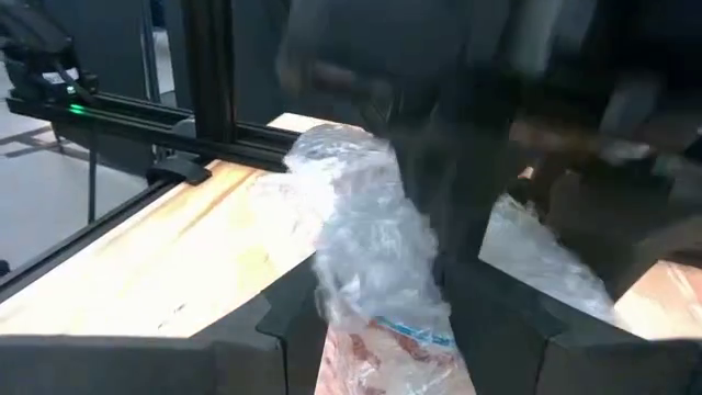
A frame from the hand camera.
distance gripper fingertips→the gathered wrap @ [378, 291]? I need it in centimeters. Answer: It measures 1.0 cm.
